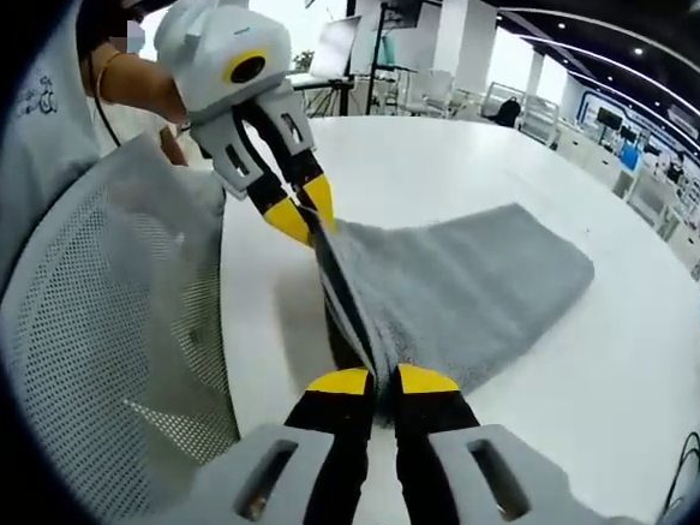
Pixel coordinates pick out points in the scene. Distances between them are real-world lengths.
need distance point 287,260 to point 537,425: 0.286 m.
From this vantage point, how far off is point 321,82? 0.653 m.
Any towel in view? Yes.
